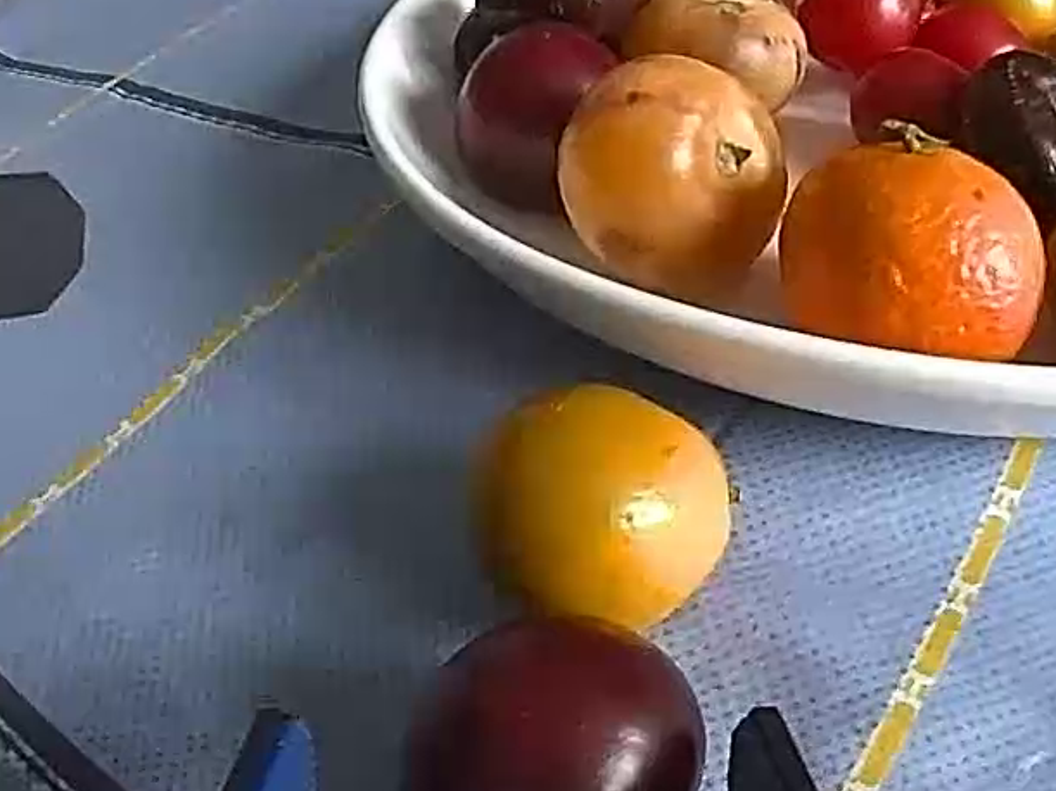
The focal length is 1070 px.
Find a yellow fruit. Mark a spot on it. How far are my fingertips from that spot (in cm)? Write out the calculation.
Where the fingertips would meet: at (534, 760), depth ≈ 12.9 cm
Yellow fruit: at (600, 499), depth ≈ 14.3 cm
Ahead = object depth - fingertip depth = 14.3 - 12.9 = 1.4 cm
Right of the fingertips ≈ 0.9 cm
Down from the fingertips ≈ -3.2 cm
Distance = sqrt(ahead^2 + right^2 + down^2) = sqrt(1.4^2 + 0.9^2 + (-3.2)^2) = 3.6 cm
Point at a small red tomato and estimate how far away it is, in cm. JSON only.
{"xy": [859, 9], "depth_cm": 23.1}
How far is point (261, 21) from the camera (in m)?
0.359
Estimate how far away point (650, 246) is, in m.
0.183
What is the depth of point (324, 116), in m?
0.296
